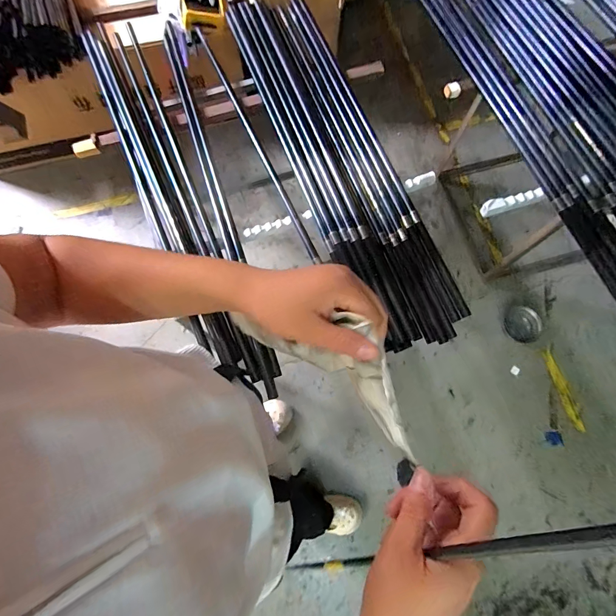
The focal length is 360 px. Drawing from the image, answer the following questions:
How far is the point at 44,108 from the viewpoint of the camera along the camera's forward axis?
4.162 ft

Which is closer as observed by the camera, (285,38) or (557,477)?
(285,38)

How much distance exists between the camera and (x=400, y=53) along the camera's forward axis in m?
1.523

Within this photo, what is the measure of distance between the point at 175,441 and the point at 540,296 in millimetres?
1476

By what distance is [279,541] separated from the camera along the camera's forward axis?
405 mm

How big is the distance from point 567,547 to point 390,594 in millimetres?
1323

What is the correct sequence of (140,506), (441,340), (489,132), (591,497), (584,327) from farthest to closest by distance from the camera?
(489,132), (584,327), (591,497), (441,340), (140,506)

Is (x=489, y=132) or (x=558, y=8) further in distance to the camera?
(x=489, y=132)

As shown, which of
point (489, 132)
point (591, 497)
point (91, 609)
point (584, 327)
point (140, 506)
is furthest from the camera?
point (489, 132)

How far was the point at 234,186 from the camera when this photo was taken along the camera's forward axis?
1493 mm

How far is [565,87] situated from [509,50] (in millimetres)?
211

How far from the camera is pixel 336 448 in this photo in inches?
48.94

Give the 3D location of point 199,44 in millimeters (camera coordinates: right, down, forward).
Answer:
(-370, -901, 1214)

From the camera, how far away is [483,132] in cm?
157.1

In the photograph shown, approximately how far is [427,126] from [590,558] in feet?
5.600

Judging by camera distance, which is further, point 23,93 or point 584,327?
point 584,327

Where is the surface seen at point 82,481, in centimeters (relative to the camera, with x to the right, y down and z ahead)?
(-12.1, 9.3, 19.0)

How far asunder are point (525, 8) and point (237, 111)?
90.5 cm

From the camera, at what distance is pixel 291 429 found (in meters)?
1.297

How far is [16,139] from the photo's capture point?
4.464 feet

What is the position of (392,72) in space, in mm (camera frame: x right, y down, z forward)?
(375, -1042, 1574)

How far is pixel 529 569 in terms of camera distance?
1105 mm

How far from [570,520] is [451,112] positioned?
1.612 m
